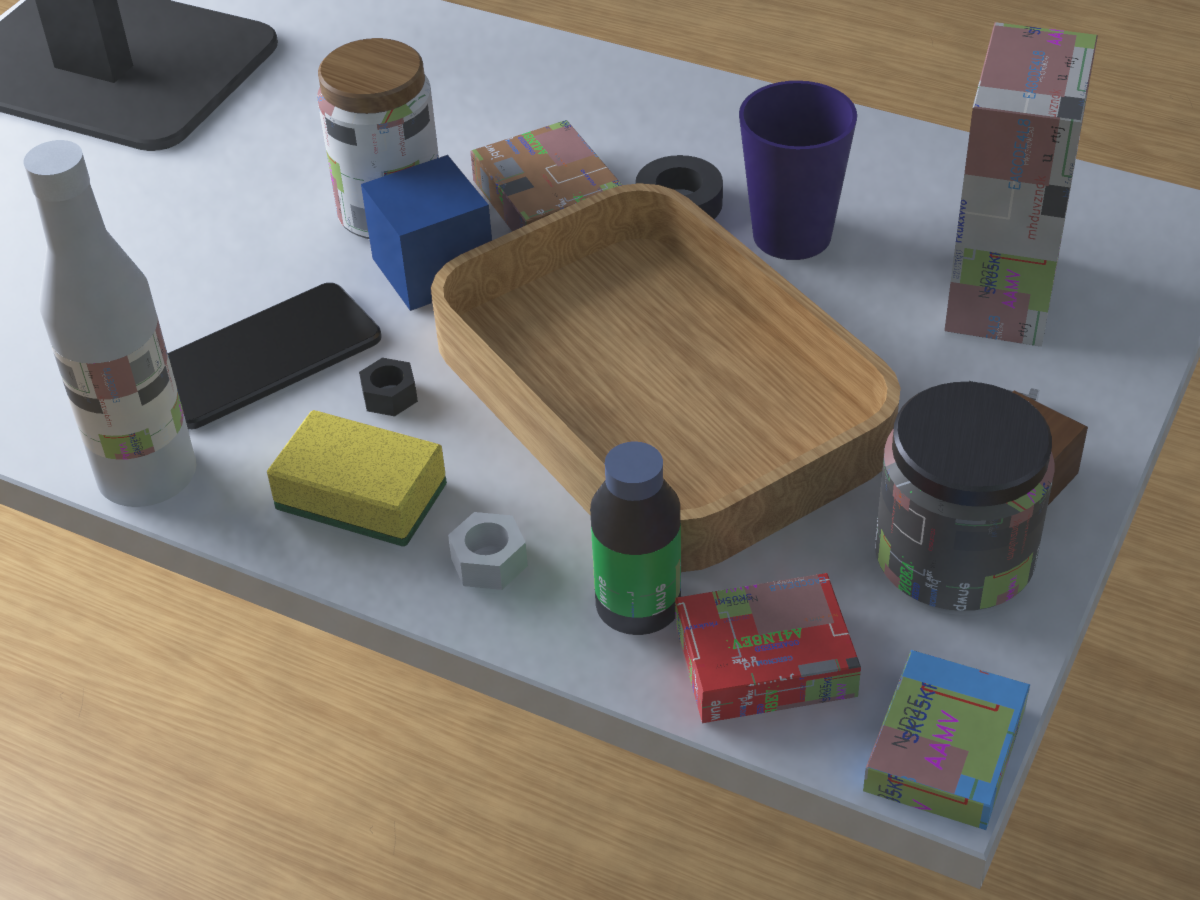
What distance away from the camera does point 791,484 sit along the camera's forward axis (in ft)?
3.445

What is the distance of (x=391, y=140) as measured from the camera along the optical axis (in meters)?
1.206

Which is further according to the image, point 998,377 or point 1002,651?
point 998,377

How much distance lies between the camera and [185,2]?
1495mm

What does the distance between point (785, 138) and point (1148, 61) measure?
152.7 centimetres

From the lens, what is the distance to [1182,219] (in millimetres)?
1257

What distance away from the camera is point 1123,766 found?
176.7 centimetres

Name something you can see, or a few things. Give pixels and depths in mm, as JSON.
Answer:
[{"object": "box", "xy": [766, 647], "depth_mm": 977}, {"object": "bottle", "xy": [636, 542], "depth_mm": 967}]

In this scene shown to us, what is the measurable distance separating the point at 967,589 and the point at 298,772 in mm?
959

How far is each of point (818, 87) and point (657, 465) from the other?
14.58 inches

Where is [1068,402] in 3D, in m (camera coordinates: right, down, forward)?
(0.285, -0.029, 1.137)

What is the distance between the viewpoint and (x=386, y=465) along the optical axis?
42.24 inches

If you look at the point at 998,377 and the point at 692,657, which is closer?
the point at 692,657

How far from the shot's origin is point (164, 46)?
143.3cm

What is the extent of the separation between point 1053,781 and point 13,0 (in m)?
1.945

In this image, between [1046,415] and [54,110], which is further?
[54,110]

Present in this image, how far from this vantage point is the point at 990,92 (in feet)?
3.522

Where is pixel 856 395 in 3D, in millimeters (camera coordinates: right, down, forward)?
(156, -33, 1134)
